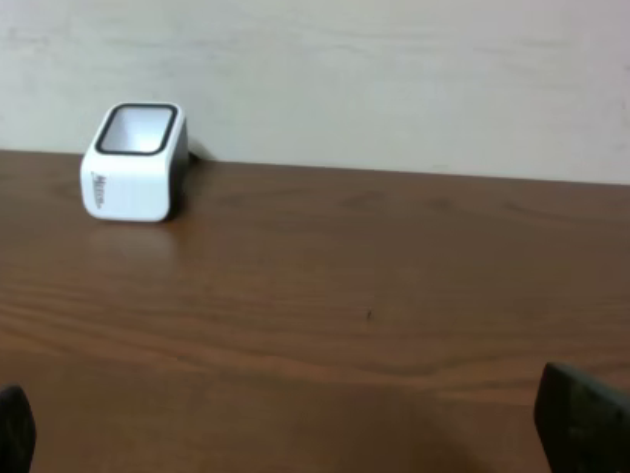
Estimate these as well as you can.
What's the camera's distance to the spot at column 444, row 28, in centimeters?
The spot at column 444, row 28 sits about 51.7 centimeters away.
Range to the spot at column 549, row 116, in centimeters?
Its depth is about 56.1 centimeters.
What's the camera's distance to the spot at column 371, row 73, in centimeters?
About 54.3 centimeters from the camera.
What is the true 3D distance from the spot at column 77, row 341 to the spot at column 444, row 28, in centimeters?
Best guess: 44.9 centimeters.
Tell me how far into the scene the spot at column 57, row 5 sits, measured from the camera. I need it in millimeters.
The camera is 522 millimeters from the spot at column 57, row 5.
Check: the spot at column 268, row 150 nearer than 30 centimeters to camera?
No.
